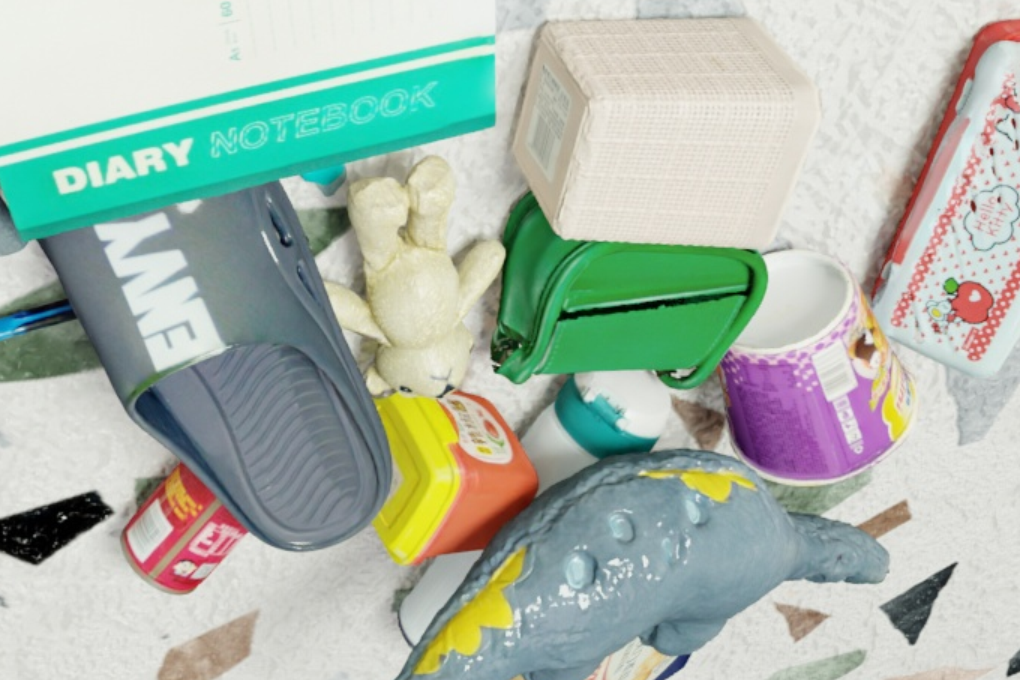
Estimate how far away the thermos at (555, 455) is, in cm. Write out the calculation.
Opposite edges: (397, 612), (669, 390)
True span across the view ~ 21.1 cm
Span in pixels = sqrt((669 - 397)**2 + (612 - 390)**2) = 351 px
Focal length ~ 1380 px
Depth = focal length * true span / span in pixels = 1380 * 21.1 / 351 = 83.0 cm
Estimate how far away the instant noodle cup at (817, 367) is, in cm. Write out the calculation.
Opposite edges: (810, 250), (810, 486)
True span across the view ~ 13.4 cm
Span in pixels = 486 - 250 = 236 px
Depth = focal length * true span / span in pixels = 1380 * 13.4 / 236 = 78.4 cm
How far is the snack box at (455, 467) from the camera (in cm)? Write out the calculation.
Opposite edges: (455, 391), (455, 553)
True span across the view ~ 8.9 cm
Span in pixels = 553 - 391 = 162 px
Depth = focal length * true span / span in pixels = 1380 * 8.9 / 162 = 75.8 cm
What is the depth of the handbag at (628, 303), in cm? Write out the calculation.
Opposite edges: (500, 290), (765, 290)
True span across the view ~ 14.0 cm
Span in pixels = 765 - 500 = 265 px
Depth = focal length * true span / span in pixels = 1380 * 14.0 / 265 = 72.9 cm
